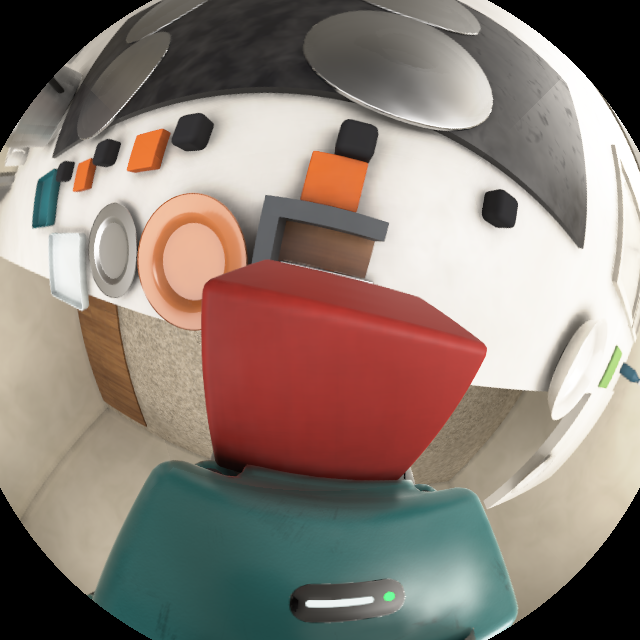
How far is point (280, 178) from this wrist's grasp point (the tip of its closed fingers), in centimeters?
16.0

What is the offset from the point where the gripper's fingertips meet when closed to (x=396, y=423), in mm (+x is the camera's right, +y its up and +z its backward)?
(14, 0, 112)

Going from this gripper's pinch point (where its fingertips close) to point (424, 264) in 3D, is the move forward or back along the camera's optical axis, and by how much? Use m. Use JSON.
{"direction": "forward", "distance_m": 0.050}

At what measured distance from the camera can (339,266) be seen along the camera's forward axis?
0.201 m

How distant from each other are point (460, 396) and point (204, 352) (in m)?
0.047

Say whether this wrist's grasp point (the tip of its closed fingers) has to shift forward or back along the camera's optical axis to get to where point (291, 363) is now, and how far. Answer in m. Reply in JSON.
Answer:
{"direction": "back", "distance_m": 0.117}

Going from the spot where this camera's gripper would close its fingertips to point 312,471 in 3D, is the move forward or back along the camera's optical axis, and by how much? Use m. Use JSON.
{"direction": "back", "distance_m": 0.106}

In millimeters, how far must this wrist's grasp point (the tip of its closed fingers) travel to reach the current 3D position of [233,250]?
120

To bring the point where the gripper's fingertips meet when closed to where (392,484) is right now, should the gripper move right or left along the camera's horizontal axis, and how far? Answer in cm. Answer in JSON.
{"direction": "right", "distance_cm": 1.8}

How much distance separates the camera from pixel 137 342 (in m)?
1.316

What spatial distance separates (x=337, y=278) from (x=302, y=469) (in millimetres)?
47

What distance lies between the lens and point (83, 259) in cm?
18.6

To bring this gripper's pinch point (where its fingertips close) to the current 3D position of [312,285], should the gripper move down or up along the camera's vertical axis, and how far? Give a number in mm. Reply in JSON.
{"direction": "up", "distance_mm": 26}

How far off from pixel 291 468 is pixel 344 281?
4.6 cm

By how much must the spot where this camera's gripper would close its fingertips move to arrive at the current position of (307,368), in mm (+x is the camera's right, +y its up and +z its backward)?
(-3, 12, 117)

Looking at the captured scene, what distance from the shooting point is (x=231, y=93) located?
12.8 centimetres

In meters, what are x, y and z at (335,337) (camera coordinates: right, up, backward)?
(0.002, -0.002, -0.030)

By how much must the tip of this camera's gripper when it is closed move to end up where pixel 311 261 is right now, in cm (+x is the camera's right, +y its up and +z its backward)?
(-0.9, 7.5, -5.1)

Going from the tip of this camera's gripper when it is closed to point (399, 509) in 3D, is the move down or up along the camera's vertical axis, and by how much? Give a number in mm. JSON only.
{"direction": "down", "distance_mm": 20}

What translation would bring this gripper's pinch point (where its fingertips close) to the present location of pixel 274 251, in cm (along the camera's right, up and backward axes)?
(-3.9, 7.7, -2.5)
